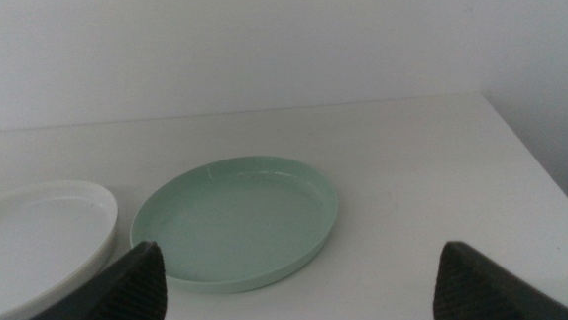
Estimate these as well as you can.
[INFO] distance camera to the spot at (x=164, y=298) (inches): 4.6
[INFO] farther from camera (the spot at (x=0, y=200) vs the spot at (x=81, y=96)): spot at (x=81, y=96)
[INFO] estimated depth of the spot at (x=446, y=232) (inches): 14.6
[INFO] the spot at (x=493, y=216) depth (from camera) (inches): 15.1
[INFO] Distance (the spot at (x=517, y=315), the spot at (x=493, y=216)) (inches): 13.0
